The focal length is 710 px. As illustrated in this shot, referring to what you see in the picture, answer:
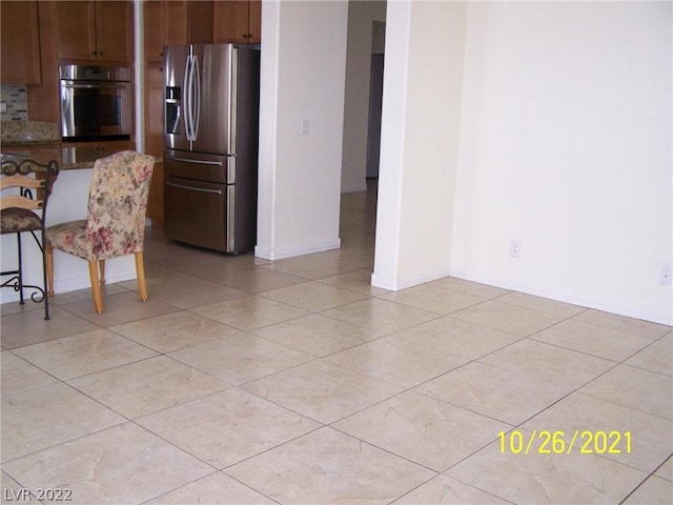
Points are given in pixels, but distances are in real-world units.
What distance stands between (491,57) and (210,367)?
2.95 meters

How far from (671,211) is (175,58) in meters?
3.88

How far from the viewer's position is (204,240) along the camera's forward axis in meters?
5.91

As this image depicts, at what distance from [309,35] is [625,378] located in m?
3.48

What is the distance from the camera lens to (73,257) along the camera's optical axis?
15.3 ft

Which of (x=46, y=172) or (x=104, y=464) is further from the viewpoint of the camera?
(x=46, y=172)

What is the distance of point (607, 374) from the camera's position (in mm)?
3588

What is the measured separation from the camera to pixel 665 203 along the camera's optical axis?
14.2 ft

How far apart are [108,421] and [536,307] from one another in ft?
9.54

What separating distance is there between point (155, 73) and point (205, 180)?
1483mm

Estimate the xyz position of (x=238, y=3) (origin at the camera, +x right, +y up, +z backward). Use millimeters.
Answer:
(-809, 2045, -5875)

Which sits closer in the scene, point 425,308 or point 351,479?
point 351,479

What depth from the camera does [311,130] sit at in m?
5.77

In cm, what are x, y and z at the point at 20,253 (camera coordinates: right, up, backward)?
(-188, 0, -425)

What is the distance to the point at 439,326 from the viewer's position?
4238mm

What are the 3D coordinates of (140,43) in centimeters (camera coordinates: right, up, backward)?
(-183, 195, -667)

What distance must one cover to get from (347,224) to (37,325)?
4.00 metres

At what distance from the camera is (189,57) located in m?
5.67

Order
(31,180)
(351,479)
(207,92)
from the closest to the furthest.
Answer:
(351,479)
(31,180)
(207,92)

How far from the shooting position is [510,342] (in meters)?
4.00

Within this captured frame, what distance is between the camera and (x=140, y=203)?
4289 mm

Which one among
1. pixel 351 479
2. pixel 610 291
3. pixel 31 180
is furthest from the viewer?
pixel 610 291

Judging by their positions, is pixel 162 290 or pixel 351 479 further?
pixel 162 290
